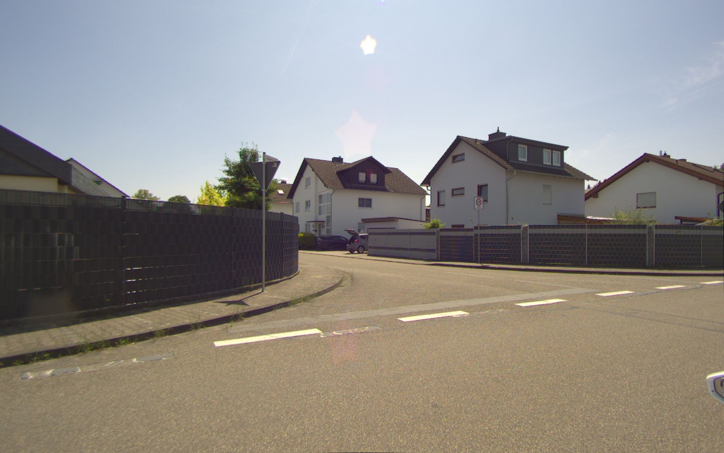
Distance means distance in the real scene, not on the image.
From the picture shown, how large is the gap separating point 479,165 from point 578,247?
10683 millimetres

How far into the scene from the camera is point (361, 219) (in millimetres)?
42515

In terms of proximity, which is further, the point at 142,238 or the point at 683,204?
the point at 683,204

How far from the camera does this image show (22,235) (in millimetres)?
5425

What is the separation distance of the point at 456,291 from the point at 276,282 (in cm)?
426

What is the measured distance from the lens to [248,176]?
18.7 m

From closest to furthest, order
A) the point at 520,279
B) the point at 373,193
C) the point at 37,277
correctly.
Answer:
the point at 37,277, the point at 520,279, the point at 373,193

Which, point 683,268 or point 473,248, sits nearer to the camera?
point 683,268

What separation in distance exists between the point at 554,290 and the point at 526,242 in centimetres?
1017

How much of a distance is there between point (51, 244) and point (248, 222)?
402cm

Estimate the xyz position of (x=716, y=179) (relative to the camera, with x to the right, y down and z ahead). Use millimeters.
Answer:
(26721, -3618, 28184)

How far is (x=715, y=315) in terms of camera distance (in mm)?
6600

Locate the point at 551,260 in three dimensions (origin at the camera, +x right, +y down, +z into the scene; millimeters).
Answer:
(8714, 1396, 17363)

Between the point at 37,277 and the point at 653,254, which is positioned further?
the point at 653,254

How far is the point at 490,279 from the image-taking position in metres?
10.6

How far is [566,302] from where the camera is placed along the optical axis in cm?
749

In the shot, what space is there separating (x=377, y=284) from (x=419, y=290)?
1.39m

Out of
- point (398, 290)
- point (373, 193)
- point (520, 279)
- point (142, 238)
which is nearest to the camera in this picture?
point (142, 238)

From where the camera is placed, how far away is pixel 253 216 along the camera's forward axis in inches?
369

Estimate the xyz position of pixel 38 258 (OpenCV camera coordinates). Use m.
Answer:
(-4.91, 0.42, 5.59)

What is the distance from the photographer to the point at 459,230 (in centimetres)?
2102

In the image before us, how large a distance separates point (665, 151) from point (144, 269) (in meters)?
44.3

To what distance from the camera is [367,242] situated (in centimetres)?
2859
